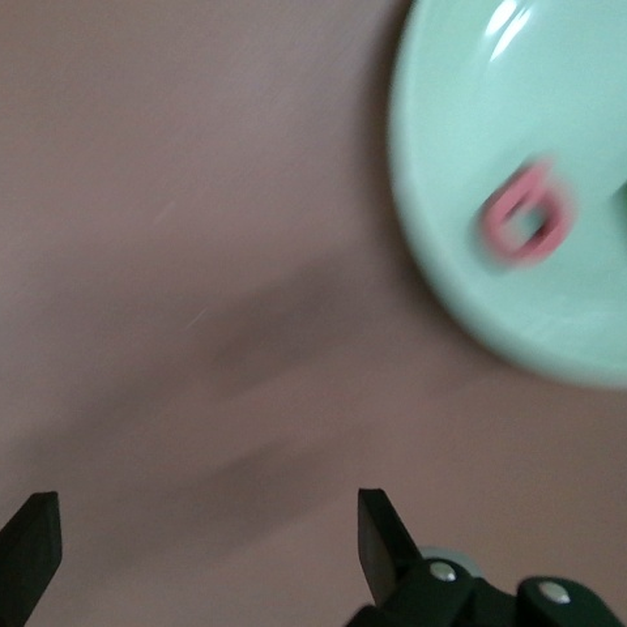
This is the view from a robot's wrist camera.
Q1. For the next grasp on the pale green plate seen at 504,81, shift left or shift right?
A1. right

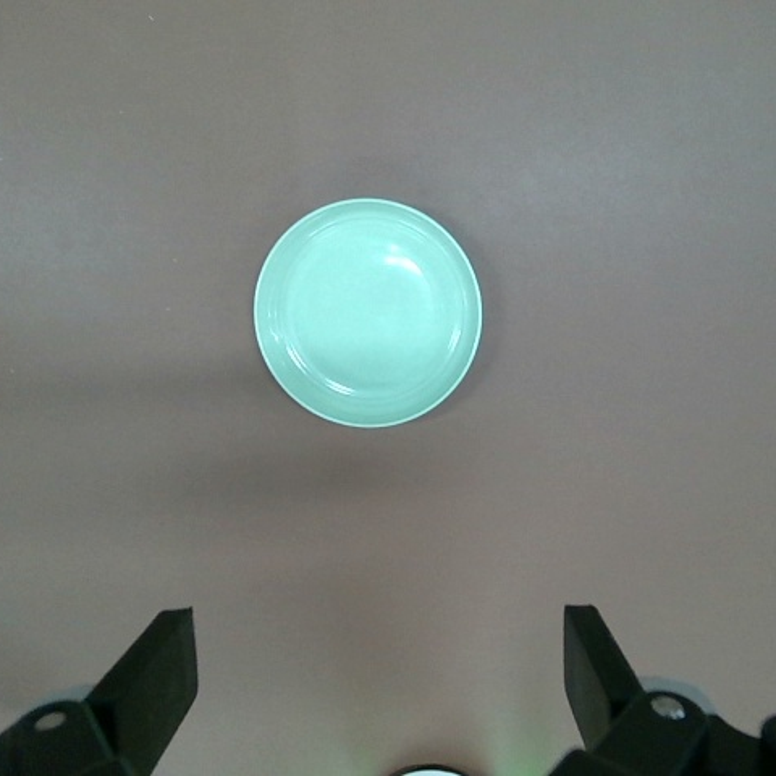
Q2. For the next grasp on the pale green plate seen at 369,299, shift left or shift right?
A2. left

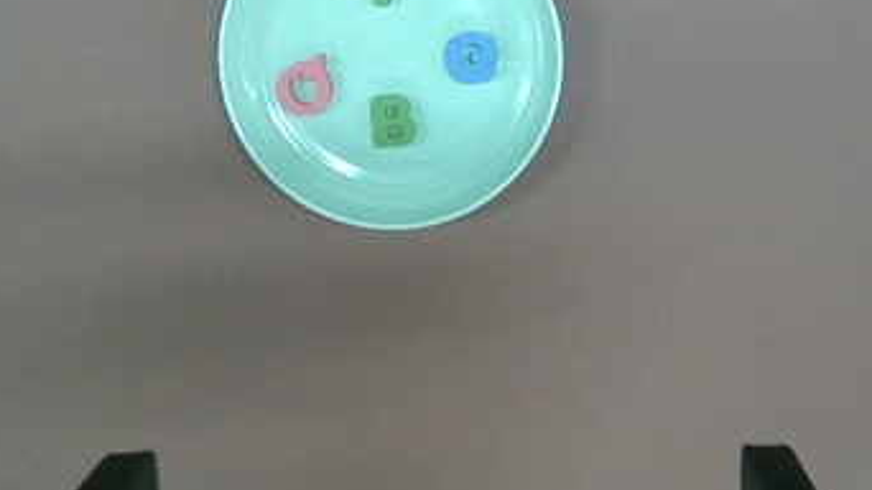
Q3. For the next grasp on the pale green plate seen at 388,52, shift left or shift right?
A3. left

